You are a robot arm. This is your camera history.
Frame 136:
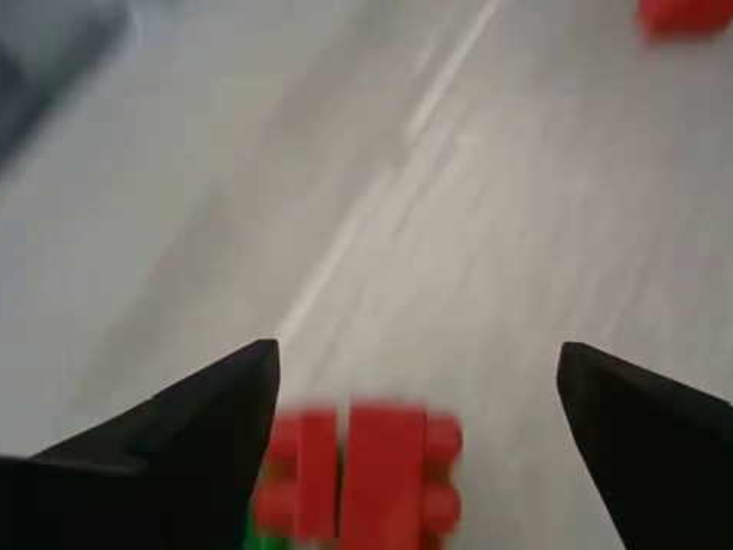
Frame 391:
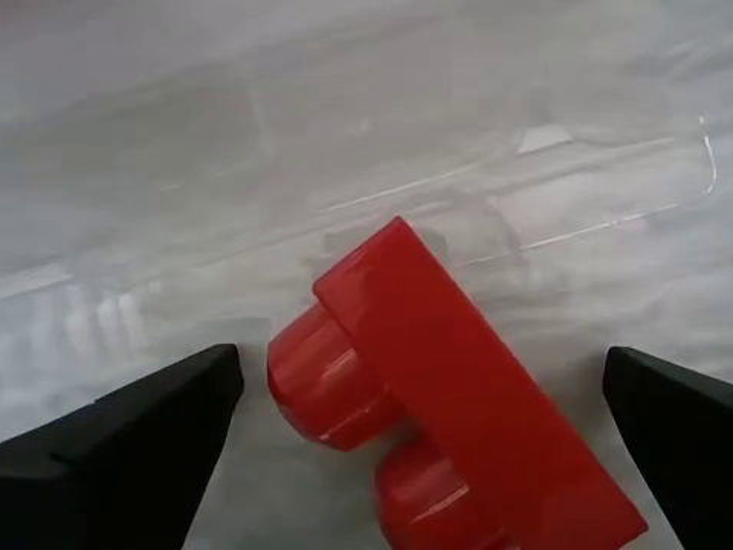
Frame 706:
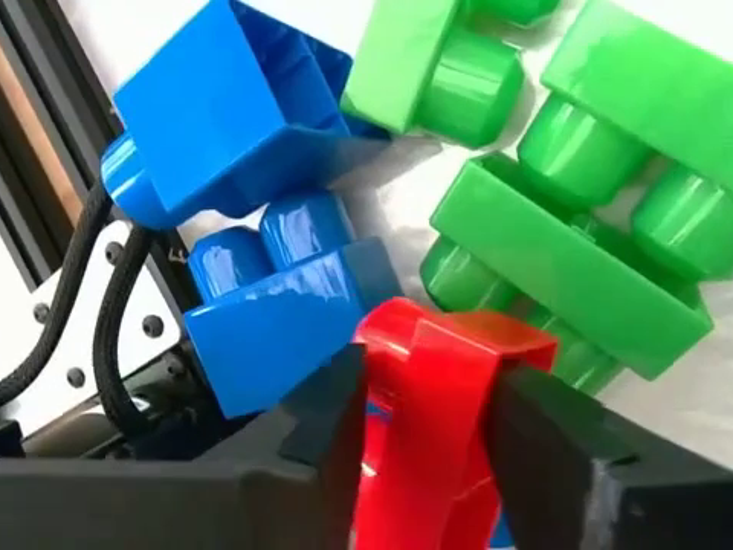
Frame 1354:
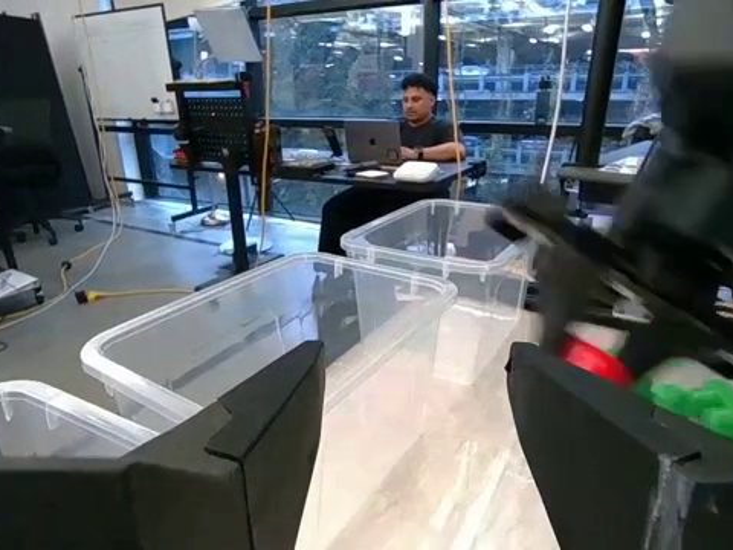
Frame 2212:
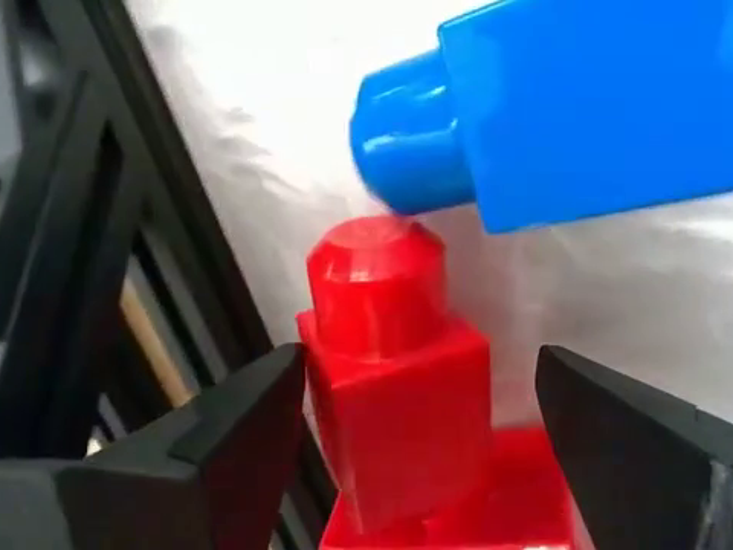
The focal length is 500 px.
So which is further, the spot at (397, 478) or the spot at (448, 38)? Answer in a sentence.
Of the spot at (397, 478) and the spot at (448, 38), the more remote from the camera is the spot at (397, 478).

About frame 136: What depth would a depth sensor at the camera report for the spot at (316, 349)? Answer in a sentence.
The estimated depth of the spot at (316, 349) from the camera is 31 centimetres.

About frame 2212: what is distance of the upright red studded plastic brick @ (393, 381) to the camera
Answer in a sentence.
The camera is separated from the upright red studded plastic brick @ (393, 381) by 9 centimetres.

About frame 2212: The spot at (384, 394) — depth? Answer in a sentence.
In camera coordinates, the spot at (384, 394) has a depth of 9 centimetres.

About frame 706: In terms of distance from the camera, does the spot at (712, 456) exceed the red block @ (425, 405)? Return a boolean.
True

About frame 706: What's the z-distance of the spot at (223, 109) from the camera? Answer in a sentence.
The distance from the camera to the spot at (223, 109) is 11 centimetres.

